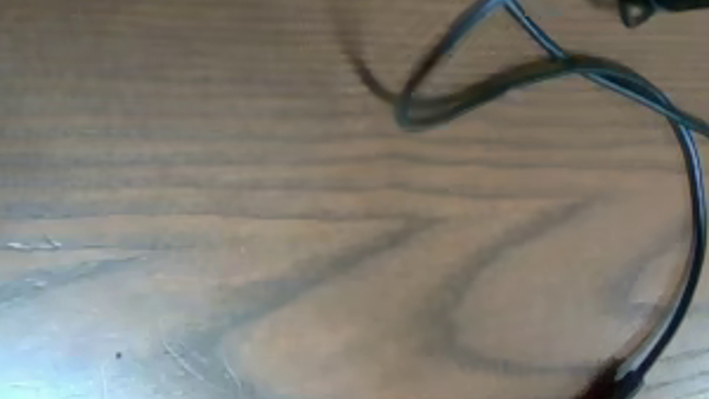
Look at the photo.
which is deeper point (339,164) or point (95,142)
point (339,164)
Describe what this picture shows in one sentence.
A dark cable loops across the right side of a brown wood-grain surface, with dark objects partly visible at the top right and bottom right edges.
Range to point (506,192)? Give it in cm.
31.7 centimetres
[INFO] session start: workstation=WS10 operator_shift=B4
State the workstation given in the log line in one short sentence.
The workstation is WS10.
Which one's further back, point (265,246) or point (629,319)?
point (629,319)
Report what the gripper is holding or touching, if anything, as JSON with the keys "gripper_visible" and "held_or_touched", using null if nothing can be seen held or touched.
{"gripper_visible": false, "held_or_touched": null}
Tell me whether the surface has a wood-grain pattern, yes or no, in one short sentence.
Yes, the surface has a wood-grain pattern.
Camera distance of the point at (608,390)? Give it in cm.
35.3 centimetres
